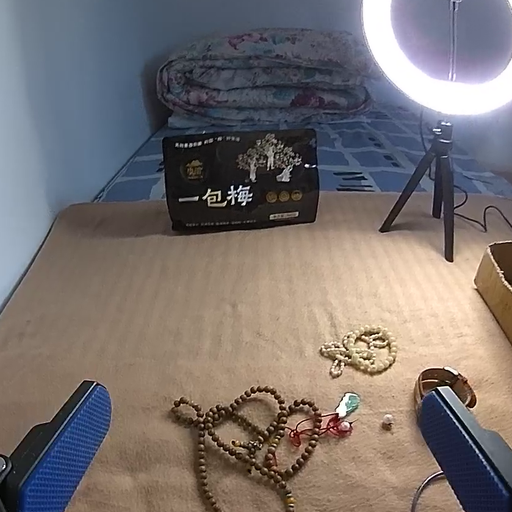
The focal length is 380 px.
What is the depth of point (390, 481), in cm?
26.5
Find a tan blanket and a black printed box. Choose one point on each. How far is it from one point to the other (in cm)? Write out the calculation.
Tan blanket: pixel (126, 304), depth ~ 45.3 cm
Black printed box: pixel (224, 180), depth ~ 55.3 cm
Gap across the image ~ 21.4 cm
Depth gap = 55.3 - 45.3 = 10.0 cm
Total distance = sqrt(gap across the image**2 + depth gap**2) = sqrt(21.4**2 + 10.0**2) = 23.6 cm
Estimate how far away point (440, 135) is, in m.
0.470
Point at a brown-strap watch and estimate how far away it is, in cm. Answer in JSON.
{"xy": [431, 378], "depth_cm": 33.8}
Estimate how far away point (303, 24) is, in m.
1.141
